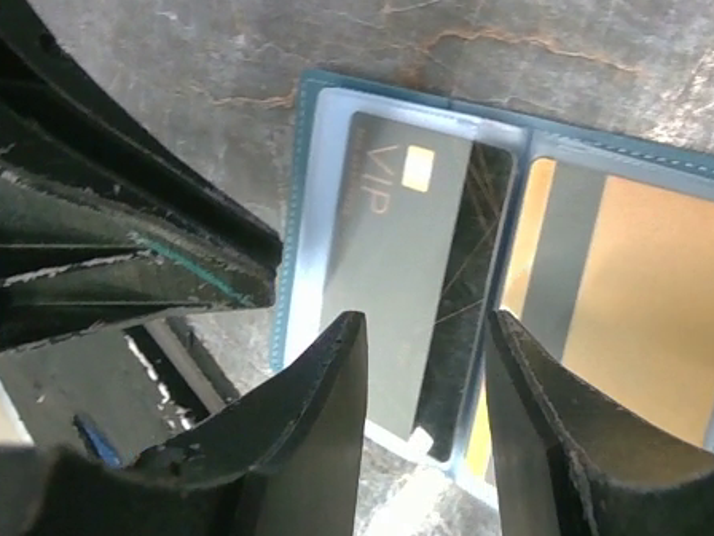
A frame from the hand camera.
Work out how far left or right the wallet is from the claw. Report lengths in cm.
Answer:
right by 5.1 centimetres
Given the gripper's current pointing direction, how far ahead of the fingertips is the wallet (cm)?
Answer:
0.9 centimetres
